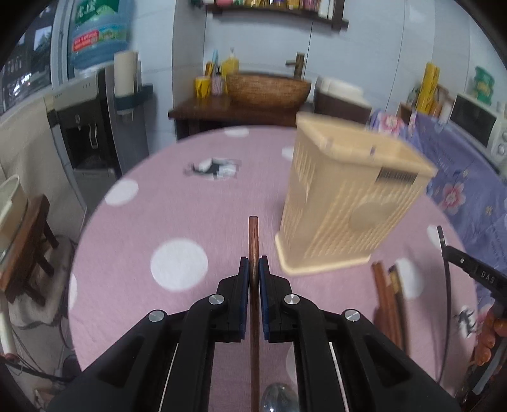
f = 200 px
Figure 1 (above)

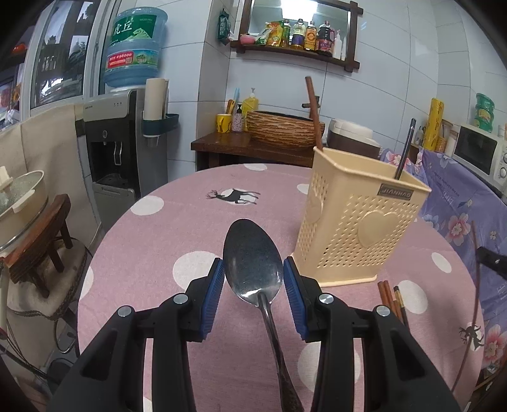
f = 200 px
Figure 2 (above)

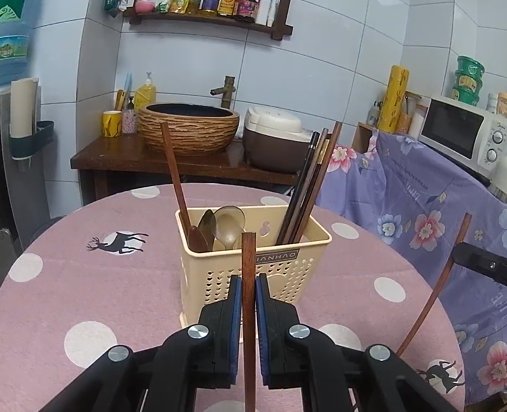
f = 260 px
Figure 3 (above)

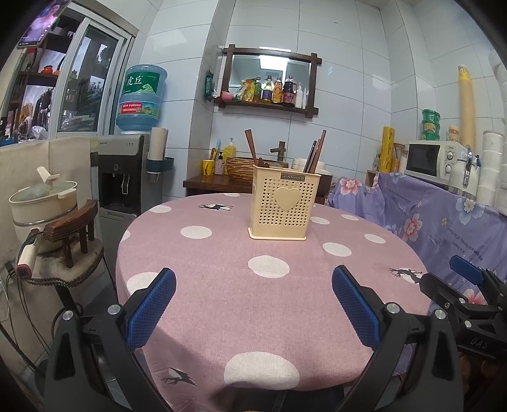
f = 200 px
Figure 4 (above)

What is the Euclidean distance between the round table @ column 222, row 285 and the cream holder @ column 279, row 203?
8.3 inches

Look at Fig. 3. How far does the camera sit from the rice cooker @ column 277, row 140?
30.7 inches

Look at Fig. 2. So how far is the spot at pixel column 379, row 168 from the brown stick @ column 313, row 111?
4.5 inches

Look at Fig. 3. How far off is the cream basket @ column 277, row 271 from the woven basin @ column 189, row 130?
25.9 inches

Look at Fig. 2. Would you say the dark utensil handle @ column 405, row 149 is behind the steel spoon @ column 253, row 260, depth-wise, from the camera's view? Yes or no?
yes

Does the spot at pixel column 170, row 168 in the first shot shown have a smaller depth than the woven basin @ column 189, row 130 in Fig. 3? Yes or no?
yes

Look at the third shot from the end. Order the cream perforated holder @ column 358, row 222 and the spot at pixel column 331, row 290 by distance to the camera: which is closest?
the cream perforated holder @ column 358, row 222

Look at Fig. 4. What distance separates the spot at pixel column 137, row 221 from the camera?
16.8 inches

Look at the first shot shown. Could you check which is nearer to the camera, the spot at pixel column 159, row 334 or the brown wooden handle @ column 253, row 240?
the spot at pixel column 159, row 334

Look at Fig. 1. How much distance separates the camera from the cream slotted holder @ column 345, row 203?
5.4 inches

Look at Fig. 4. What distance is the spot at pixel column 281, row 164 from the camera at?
42.2 inches

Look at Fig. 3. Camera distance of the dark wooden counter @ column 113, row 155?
30.1 inches

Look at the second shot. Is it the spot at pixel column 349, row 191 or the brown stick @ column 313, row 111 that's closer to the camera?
the spot at pixel column 349, row 191

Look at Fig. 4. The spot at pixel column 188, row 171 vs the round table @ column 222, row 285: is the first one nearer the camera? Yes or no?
no

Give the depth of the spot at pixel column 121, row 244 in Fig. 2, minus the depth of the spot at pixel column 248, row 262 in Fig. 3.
5.2 inches

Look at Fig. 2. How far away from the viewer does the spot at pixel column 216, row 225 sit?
12.3 inches

